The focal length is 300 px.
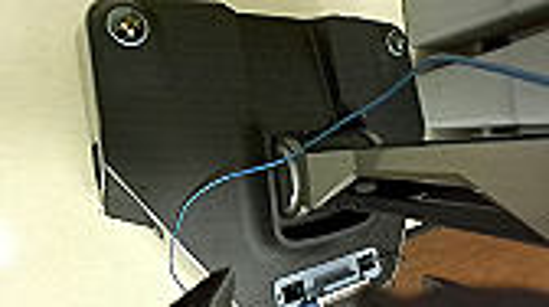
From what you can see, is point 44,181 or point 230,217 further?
point 44,181

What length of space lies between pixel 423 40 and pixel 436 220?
0.973 meters

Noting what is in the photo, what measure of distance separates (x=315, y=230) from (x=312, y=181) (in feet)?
0.484

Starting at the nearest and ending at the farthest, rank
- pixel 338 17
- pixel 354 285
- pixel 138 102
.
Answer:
1. pixel 138 102
2. pixel 354 285
3. pixel 338 17

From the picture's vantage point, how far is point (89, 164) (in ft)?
2.119

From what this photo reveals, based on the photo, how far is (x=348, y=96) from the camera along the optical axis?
58.3 cm

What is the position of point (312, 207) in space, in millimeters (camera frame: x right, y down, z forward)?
(50, 72, 392)

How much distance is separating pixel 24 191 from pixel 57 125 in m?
0.145

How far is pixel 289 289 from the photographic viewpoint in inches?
18.48

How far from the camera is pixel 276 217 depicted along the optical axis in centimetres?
44.3

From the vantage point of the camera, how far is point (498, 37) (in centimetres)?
103.7

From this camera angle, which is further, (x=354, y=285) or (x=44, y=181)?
(x=44, y=181)

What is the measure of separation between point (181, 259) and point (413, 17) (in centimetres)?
110.5

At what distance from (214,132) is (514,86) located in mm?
808

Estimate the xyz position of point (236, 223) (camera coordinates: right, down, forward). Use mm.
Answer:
(-57, 107, 449)

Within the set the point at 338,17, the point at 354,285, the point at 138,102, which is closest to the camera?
the point at 138,102

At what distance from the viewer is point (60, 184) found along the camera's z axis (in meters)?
0.623

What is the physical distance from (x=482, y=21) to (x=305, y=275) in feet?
2.967

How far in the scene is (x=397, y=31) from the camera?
65.7cm

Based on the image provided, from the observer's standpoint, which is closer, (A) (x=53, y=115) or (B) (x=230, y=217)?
(B) (x=230, y=217)

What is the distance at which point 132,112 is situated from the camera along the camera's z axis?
41.5cm

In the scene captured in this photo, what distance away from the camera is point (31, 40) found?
1.980 ft

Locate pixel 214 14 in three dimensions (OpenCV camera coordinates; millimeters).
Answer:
(-97, -225, 481)
